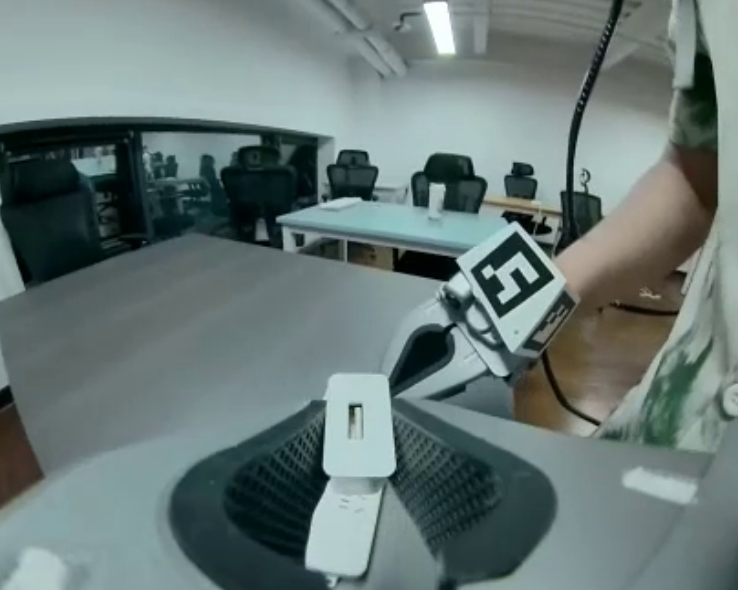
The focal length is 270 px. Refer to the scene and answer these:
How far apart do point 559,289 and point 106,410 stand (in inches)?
19.85

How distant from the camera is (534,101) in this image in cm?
272.7

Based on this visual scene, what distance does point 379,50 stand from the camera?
2.341 meters

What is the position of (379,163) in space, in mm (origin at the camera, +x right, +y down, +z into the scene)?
(161, -1879, 3675)

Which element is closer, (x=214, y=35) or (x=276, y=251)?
(x=276, y=251)

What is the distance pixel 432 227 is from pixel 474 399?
1.004m

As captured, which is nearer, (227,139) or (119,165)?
(119,165)

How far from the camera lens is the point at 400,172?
143.04 inches

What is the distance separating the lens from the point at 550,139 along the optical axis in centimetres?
285.3

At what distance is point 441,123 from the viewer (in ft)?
10.552

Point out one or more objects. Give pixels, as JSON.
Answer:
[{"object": "white charger", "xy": [357, 468]}]

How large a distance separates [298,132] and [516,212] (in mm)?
2547

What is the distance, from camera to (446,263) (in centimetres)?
152.4

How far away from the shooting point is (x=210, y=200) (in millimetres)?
1927

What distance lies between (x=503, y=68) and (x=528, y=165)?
132.3cm

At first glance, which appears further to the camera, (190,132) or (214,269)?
(190,132)

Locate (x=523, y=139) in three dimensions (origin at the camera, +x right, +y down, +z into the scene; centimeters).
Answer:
(200.6, -194.1, 297.3)

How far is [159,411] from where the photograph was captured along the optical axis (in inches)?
11.25
